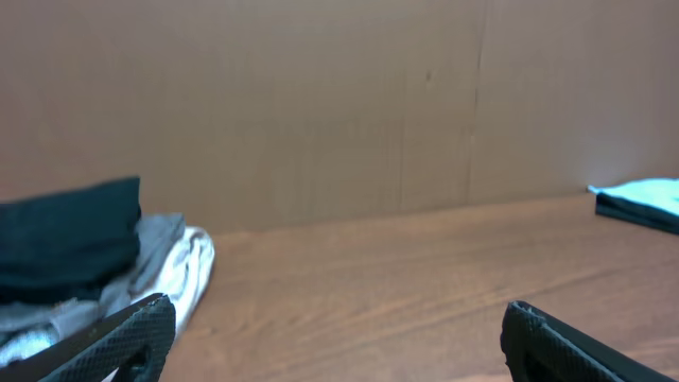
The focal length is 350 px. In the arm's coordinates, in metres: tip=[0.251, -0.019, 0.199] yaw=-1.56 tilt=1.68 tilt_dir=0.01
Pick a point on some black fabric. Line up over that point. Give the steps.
Black fabric: pixel (69, 240)
Going straight down, the gripper lands: below the picture
Error right in the picture ≈ -0.263 m
Error up in the picture ≈ 0.215 m
Picture right, in the arm's axes = (cos(yaw), sin(yaw)) = (cos(-1.56), sin(-1.56)) = (0.011, -1.000)
Picture up, in the arm's axes = (-sin(yaw), cos(yaw)) = (1.000, 0.011)
Move = error right × picture right + error up × picture up = -0.263 × (0.011, -1.000) + 0.215 × (1.000, 0.011) = (0.212, 0.265) m
Goal = tip + move = (0.251, -0.019) + (0.212, 0.265) = (0.463, 0.246) m
Distance to move = √(0.212² + 0.265²) = 0.339 m
Lined up already (within 0.02 m)? 0.339 ≥ 0.02, so no
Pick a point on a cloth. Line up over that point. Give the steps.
Cloth: pixel (36, 325)
Going straight down, the gripper lands: below the picture
Error right in the picture ≈ -0.258 m
Error up in the picture ≈ 0.154 m
Picture right, in the arm's axes = (cos(yaw), sin(yaw)) = (cos(-1.56), sin(-1.56)) = (0.011, -1.000)
Picture up, in the arm's axes = (-sin(yaw), cos(yaw)) = (1.000, 0.011)
Move = error right × picture right + error up × picture up = -0.258 × (0.011, -1.000) + 0.154 × (1.000, 0.011) = (0.151, 0.260) m
Goal = tip + move = (0.251, -0.019) + (0.151, 0.260) = (0.402, 0.241) m
Distance to move = √(0.151² + 0.260²) = 0.301 m
Lined up already (within 0.02 m)? 0.301 ≥ 0.02, so no
